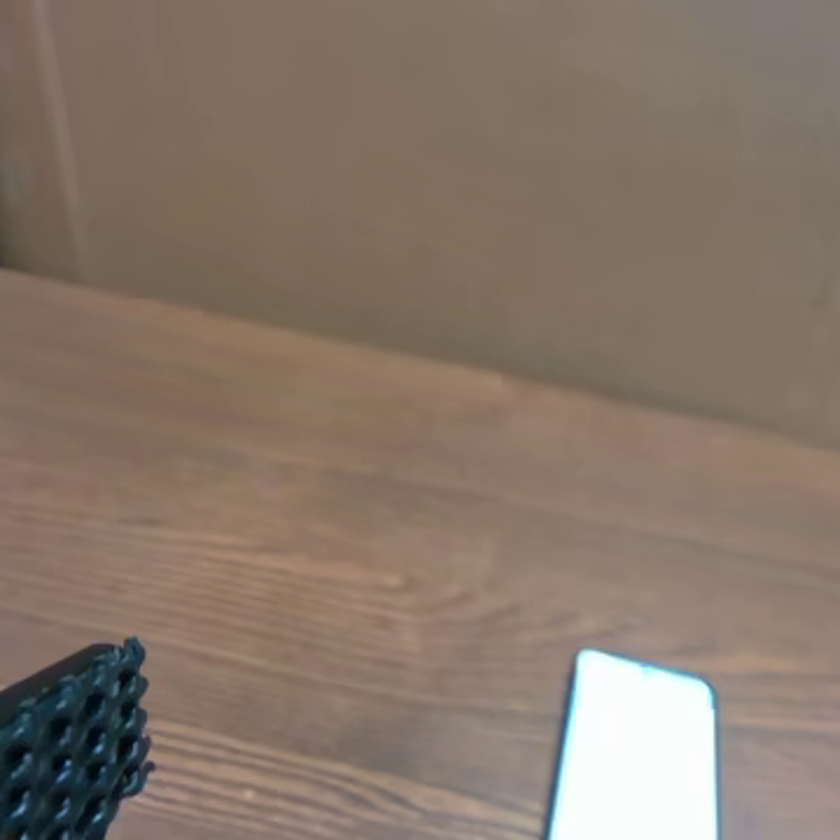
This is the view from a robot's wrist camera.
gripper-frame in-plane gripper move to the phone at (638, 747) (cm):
6.5 right, 22.8 down
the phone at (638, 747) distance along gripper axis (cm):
18.6
